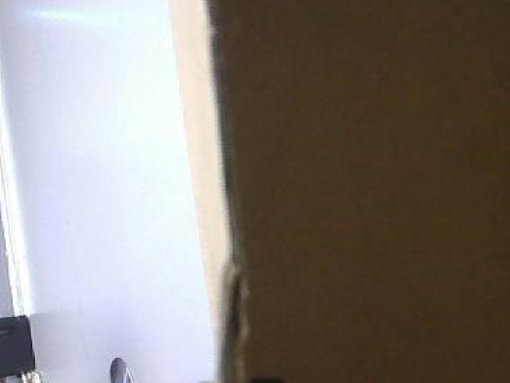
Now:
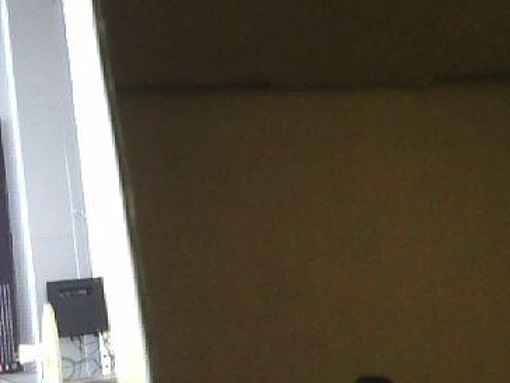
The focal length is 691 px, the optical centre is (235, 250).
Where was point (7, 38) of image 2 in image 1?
out of view
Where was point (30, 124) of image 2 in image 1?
out of view
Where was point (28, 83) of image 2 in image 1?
out of view
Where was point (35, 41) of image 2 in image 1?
out of view
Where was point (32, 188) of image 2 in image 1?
out of view
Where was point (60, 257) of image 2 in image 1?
out of view
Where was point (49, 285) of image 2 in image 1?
out of view
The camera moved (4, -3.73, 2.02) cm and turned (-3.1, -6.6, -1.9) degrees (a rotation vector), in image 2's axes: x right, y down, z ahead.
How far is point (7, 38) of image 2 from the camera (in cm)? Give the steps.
Same point in image 1: out of view, so can't triangulate
Estimated depth ≈ 463.9 cm
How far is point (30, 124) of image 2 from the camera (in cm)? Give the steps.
Same point in image 1: out of view, so can't triangulate
Estimated depth ≈ 464.8 cm
